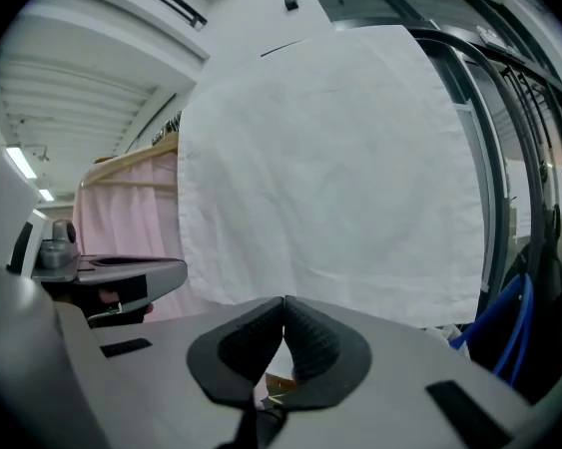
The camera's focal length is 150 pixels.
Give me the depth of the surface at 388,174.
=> 147 mm.
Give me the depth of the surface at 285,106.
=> 191 mm.
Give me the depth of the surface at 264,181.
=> 218 mm.
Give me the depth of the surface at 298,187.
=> 197 mm.
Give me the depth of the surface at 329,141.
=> 173 mm.
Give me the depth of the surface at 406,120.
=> 126 mm.
